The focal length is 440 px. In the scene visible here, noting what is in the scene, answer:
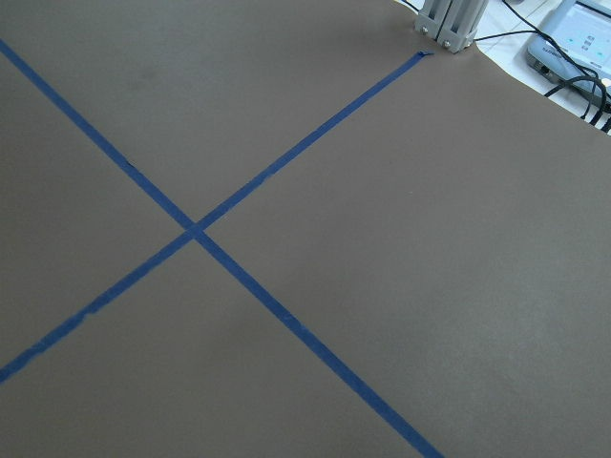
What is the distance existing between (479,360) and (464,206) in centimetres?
14.4

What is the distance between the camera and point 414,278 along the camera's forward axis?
370 mm

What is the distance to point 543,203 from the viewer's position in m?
0.425

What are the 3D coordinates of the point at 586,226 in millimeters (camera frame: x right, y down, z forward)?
(265, -1, 416)

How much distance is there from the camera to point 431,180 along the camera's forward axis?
426mm

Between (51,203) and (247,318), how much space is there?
0.195 m

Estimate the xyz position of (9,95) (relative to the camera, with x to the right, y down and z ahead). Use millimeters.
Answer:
(-290, -128, 428)

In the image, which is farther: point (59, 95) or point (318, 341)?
point (59, 95)

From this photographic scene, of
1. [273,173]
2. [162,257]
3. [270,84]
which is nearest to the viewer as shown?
[162,257]

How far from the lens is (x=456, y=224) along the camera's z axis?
0.403 meters

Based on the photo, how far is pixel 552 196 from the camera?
0.431 meters

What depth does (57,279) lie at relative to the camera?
1.111 ft

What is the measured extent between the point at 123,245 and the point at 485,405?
305 millimetres

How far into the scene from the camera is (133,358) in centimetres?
31.5

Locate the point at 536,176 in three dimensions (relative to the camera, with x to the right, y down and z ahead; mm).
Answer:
(230, -51, 442)

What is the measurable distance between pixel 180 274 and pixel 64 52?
11.58 inches

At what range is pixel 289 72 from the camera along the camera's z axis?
48.4 centimetres

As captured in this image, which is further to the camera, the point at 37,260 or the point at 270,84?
the point at 270,84

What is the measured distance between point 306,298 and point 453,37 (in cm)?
36.0

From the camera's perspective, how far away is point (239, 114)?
44.4cm

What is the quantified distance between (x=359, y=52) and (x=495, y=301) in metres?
0.316

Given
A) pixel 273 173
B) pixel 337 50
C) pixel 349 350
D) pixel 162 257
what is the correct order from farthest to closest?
pixel 337 50, pixel 273 173, pixel 162 257, pixel 349 350

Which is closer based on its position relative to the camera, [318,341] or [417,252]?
[318,341]
